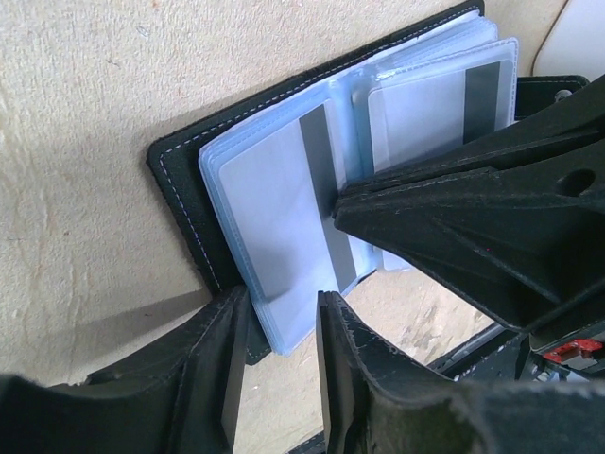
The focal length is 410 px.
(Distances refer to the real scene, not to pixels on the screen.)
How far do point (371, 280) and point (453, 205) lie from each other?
90 millimetres

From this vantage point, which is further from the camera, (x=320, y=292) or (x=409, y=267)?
(x=409, y=267)

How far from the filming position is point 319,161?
149 mm

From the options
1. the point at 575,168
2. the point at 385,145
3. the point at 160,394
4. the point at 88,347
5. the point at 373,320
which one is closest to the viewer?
the point at 160,394

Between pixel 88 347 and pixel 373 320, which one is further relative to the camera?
pixel 373 320

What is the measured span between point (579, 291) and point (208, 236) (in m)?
0.12

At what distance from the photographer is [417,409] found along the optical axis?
0.135 feet

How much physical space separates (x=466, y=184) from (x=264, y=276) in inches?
2.96

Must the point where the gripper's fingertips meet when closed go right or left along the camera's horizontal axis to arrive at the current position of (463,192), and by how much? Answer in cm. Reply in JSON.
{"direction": "right", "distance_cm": 5.7}

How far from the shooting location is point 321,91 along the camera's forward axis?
5.55 inches

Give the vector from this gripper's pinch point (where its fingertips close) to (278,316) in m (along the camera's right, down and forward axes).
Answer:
(-0.002, 0.010, 0.013)

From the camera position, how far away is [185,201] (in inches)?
4.89

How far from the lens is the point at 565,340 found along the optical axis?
0.423ft

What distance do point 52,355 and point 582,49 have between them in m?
0.26

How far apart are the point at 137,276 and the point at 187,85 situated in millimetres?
62

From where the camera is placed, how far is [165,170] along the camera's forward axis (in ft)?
0.38

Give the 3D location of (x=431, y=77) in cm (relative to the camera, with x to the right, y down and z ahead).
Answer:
(4.5, -5.3, 14.3)

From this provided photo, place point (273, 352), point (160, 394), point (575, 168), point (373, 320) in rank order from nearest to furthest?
point (160, 394)
point (575, 168)
point (273, 352)
point (373, 320)

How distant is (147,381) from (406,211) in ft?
0.33

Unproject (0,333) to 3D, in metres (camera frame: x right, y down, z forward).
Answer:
(-0.084, 0.030, 0.112)

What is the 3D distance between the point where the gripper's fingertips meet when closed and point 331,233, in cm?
3.5

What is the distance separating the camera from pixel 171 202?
122mm

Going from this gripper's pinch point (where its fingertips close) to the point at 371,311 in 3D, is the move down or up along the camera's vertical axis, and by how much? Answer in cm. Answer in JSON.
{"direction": "down", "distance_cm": 2.1}

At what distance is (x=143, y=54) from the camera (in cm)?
10.8

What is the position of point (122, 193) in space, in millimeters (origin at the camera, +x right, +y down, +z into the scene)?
(-52, -10, 118)

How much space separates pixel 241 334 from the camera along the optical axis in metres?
0.14

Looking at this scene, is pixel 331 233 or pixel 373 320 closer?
pixel 331 233
